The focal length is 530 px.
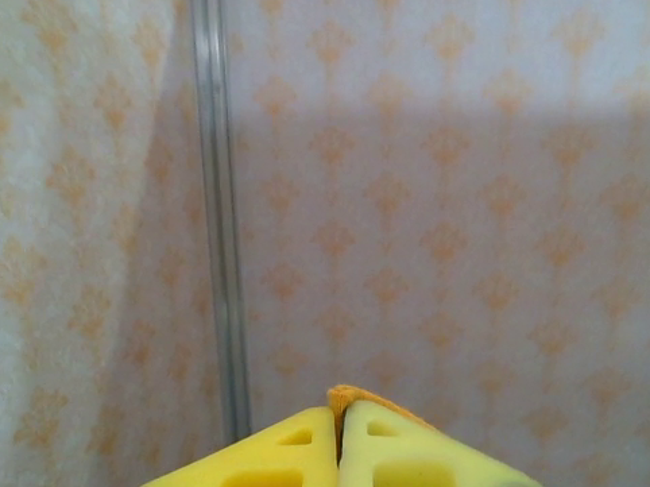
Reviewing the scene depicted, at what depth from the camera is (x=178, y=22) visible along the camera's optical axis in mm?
606

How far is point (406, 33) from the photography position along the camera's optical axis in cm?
61.6

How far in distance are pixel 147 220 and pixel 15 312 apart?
0.19m

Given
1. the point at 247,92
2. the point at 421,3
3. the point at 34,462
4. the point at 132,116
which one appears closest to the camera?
the point at 34,462

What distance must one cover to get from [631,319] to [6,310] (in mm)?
660

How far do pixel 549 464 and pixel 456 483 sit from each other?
0.76 meters

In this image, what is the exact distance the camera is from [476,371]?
27.75 inches

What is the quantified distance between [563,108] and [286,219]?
14.39 inches

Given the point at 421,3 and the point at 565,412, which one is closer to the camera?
the point at 421,3

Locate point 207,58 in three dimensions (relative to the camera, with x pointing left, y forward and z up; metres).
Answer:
(0.145, 0.651, 0.227)

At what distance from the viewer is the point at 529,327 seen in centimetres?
67.3

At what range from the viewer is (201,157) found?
0.68 m

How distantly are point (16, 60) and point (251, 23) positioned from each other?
0.33 meters

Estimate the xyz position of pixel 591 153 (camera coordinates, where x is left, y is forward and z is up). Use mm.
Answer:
(-310, 603, 105)

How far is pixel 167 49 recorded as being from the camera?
0.59 m

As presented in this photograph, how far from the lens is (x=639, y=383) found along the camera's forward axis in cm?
65.8

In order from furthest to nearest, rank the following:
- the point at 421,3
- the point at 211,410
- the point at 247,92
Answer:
the point at 211,410 → the point at 247,92 → the point at 421,3

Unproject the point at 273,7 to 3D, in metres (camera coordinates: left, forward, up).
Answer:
(0.063, 0.643, 0.288)

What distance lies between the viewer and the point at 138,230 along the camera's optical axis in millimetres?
548

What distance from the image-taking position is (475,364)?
0.70 metres

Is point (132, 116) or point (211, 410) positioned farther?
point (211, 410)

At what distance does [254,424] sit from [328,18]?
581mm
